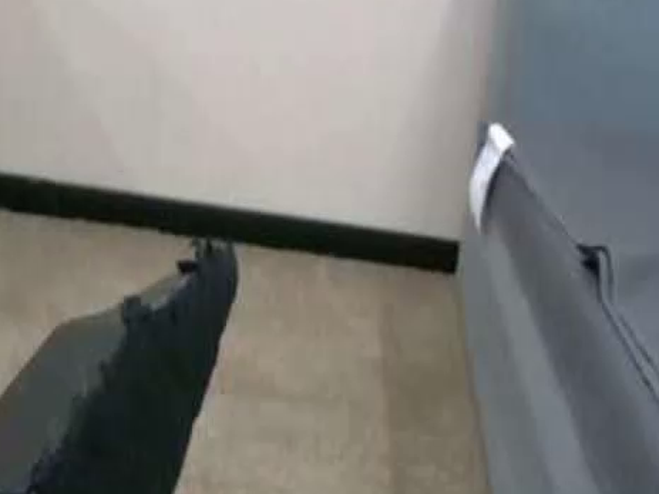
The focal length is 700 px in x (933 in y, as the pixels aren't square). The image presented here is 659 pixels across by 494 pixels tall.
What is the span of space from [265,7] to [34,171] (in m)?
0.423

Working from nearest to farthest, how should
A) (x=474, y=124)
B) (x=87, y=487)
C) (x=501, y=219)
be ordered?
1. (x=87, y=487)
2. (x=501, y=219)
3. (x=474, y=124)

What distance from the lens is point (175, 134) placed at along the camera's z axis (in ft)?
3.951

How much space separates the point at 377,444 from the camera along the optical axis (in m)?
0.879

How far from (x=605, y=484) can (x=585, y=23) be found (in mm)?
668

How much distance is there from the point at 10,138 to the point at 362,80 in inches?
21.88

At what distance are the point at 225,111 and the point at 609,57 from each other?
61.6 centimetres

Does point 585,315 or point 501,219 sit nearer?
point 585,315

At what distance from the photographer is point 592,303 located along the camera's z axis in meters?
0.516

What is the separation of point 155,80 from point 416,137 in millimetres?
422

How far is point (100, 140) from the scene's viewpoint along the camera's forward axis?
1.210 metres

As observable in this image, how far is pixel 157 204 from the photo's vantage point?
4.049ft

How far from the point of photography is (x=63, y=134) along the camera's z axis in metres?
1.209

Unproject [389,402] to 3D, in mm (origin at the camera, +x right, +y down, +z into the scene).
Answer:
(84, 159, 948)

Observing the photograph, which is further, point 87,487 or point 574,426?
point 574,426

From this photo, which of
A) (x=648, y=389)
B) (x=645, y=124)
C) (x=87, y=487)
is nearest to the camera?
(x=87, y=487)

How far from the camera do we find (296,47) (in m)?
1.158

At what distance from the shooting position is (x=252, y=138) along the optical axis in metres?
1.203

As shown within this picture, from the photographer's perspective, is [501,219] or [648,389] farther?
[501,219]

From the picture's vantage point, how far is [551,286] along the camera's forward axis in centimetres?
60.3

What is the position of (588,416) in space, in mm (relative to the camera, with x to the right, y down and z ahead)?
(193, 95, 491)

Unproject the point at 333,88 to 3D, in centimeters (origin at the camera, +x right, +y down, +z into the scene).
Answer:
(1.3, -19.6, 117.5)

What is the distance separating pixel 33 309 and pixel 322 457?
1.451ft
